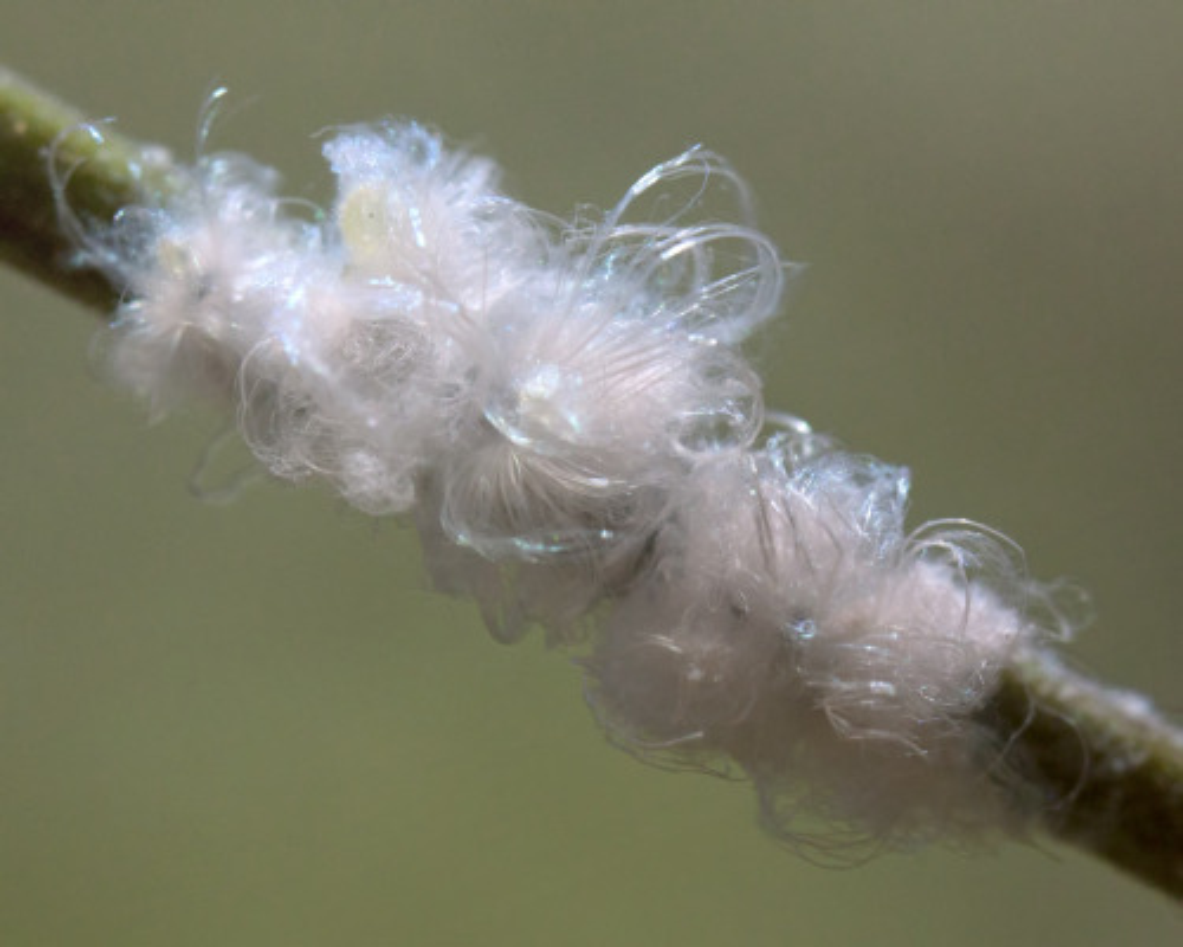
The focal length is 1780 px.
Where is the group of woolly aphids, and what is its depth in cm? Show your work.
Location: (592, 465)
Endpoints: (60, 181), (1004, 763)
Size in pixels = √((1004 − 60)² + (763 − 181)²) = 1109 px
True size ≈ 2.2 cm
Depth = focal length × true size / size in pixels = 1780 × 2.2 / 1109 = 3.5 cm
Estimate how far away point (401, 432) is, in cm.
3.5
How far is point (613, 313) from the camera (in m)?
0.035
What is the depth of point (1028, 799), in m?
0.035
